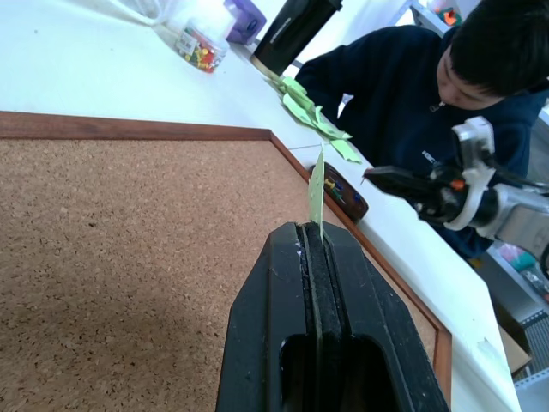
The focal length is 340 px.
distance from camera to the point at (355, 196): 468 mm
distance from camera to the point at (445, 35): 683 mm
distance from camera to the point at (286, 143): 456 mm
